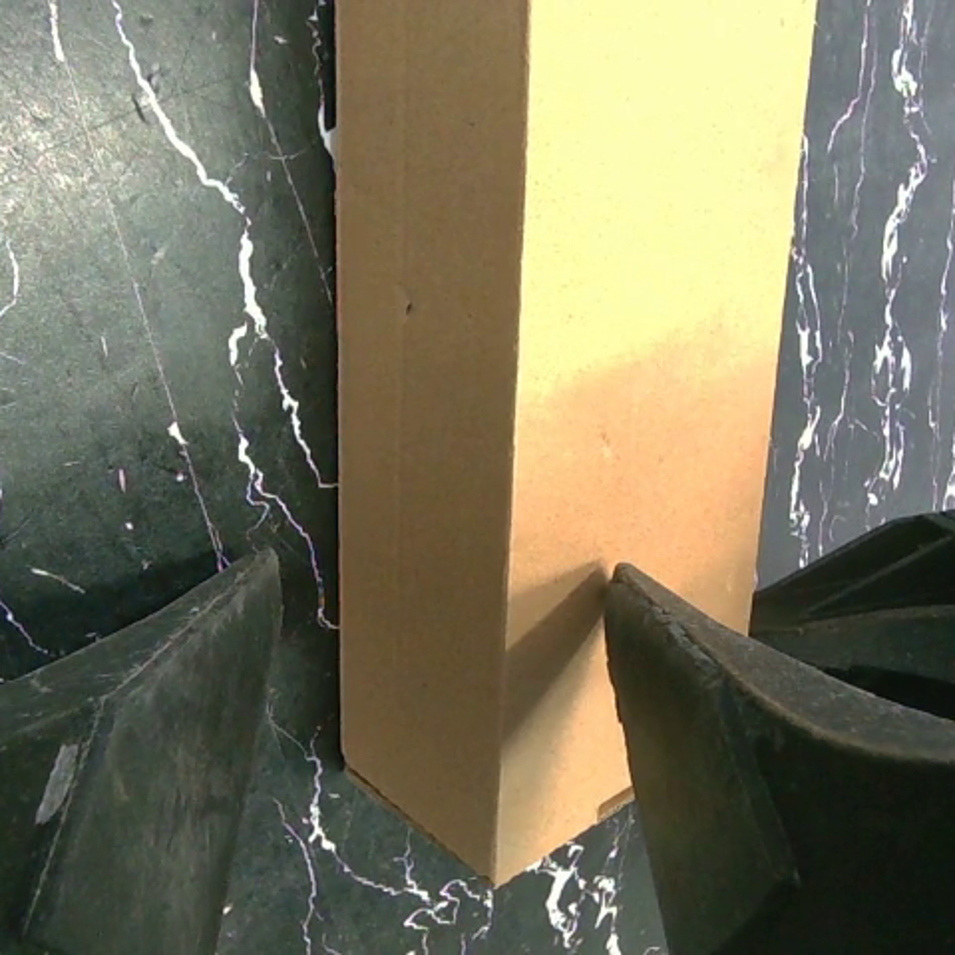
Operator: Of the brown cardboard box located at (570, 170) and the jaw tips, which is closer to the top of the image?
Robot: the brown cardboard box located at (570, 170)
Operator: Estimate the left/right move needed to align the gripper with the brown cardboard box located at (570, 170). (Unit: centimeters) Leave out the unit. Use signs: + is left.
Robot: -2.1
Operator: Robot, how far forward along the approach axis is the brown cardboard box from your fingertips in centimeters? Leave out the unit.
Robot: 3.5
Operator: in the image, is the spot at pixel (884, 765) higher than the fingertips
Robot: no
